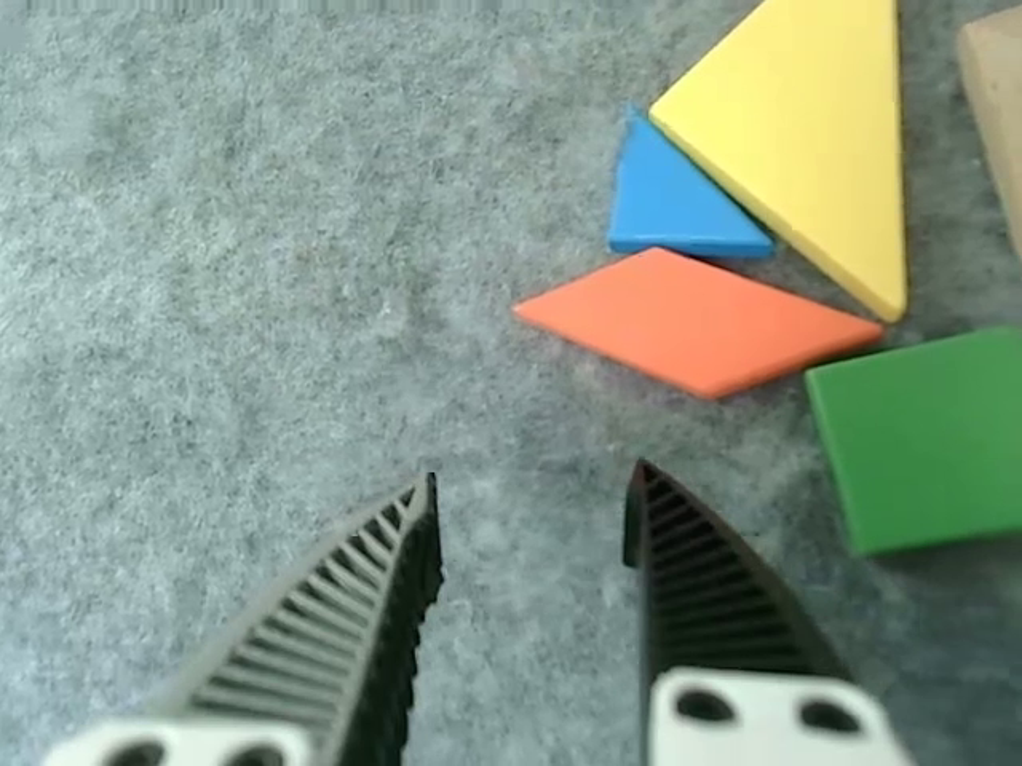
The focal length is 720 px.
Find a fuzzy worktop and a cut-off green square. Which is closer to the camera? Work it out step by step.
Fuzzy worktop: pixel (240, 240), depth ≈ 19.1 cm
Cut-off green square: pixel (926, 431), depth ≈ 11.8 cm
Compare the depths: 11.8 < 19.1
Answer: cut-off green square
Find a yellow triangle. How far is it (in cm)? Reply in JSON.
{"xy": [807, 136], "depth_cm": 13.7}
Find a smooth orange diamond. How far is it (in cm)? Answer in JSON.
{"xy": [695, 319], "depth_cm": 13.7}
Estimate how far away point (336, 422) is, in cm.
17.2
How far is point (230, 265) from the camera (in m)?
0.191
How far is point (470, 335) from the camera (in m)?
0.165
